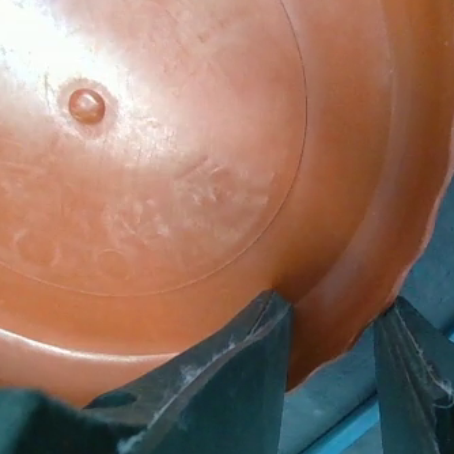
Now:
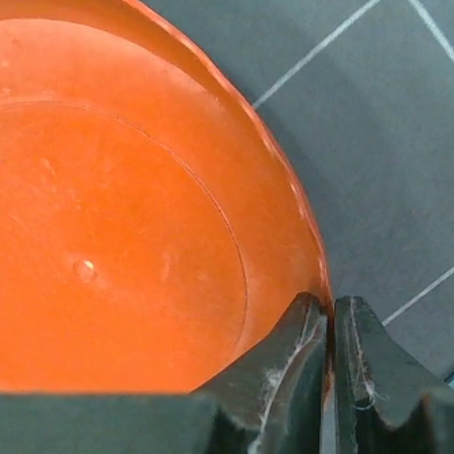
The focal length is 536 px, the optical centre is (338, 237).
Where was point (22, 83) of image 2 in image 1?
out of view
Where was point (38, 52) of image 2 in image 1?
out of view
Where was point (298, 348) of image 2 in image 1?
on the gripper
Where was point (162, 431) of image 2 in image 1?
on the gripper
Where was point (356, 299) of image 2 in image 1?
on the gripper
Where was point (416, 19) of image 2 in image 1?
out of view
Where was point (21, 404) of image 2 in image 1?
on the gripper
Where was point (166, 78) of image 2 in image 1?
out of view
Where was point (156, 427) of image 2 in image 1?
on the gripper
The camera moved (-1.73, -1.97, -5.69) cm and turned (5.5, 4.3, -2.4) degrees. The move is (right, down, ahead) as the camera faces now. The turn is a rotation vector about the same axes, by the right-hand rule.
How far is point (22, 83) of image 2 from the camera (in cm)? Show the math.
Match in image 1: out of view, so can't triangulate
Depth ≈ 14.3 cm
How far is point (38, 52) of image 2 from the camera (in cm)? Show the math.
Match in image 1: out of view, so can't triangulate
Depth ≈ 14.0 cm
